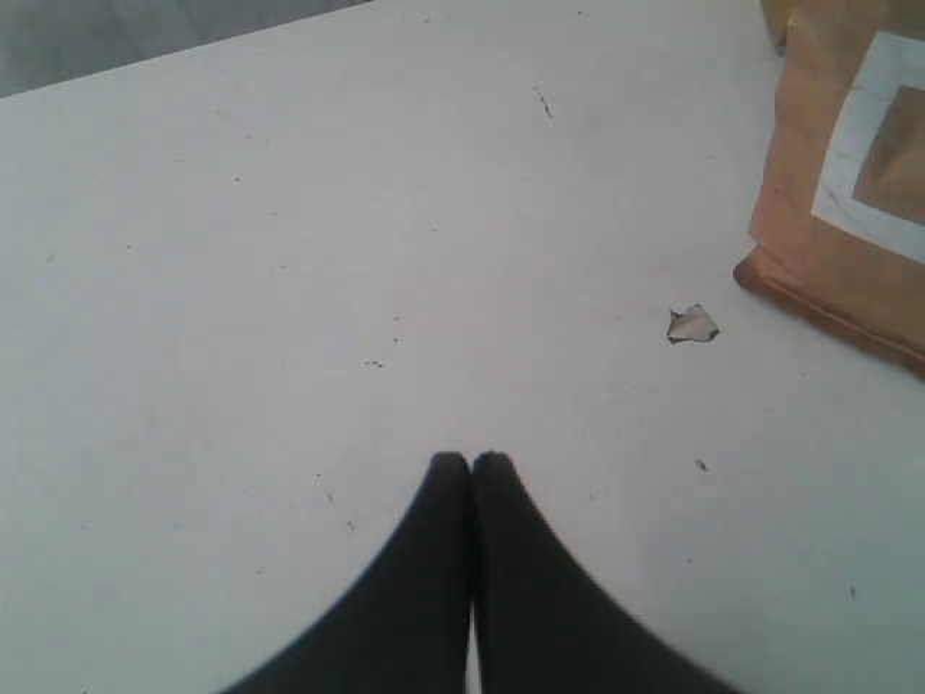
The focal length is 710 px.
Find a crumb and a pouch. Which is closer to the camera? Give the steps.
Crumb: pixel (693, 326), depth ≈ 31.3 cm
Pouch: pixel (853, 190), depth ≈ 24.6 cm
Compare the depths: 24.6 < 31.3
Answer: pouch
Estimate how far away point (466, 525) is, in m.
0.091
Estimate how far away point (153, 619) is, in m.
0.263
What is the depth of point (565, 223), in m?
0.381
